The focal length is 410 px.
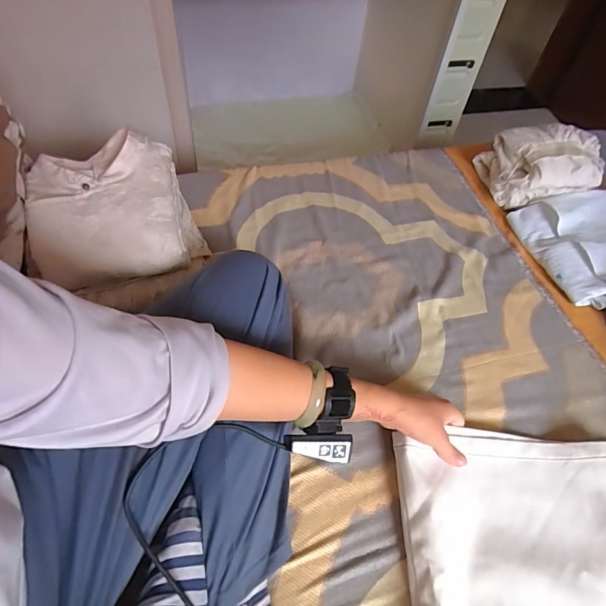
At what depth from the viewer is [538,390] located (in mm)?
588

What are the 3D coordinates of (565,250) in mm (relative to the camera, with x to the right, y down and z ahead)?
(469, -95, 723)

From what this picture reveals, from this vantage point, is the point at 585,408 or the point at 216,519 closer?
the point at 216,519

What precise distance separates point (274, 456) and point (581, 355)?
0.498 metres

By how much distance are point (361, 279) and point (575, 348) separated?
0.351 m

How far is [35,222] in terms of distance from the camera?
53.5 cm

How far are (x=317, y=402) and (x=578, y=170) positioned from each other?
27.89 inches

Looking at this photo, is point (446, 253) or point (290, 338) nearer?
point (290, 338)

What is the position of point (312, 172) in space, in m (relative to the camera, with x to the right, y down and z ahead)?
(0.020, -0.271, 0.843)

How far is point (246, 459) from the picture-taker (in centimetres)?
46.0

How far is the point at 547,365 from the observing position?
0.615m

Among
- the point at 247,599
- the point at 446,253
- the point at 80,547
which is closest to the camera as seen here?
the point at 80,547

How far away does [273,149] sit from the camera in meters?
1.563

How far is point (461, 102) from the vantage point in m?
1.463

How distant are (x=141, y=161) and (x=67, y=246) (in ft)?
0.576

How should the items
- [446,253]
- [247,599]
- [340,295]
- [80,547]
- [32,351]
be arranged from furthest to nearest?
1. [446,253]
2. [340,295]
3. [247,599]
4. [80,547]
5. [32,351]

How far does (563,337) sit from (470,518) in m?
0.340

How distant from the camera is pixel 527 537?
1.554 ft

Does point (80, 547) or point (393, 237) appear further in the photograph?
point (393, 237)

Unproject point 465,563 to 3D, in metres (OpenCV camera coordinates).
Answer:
(0.178, 0.284, 0.455)

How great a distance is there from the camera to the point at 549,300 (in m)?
0.695

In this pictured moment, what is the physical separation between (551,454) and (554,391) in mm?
107

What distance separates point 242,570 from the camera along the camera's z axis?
17.02 inches
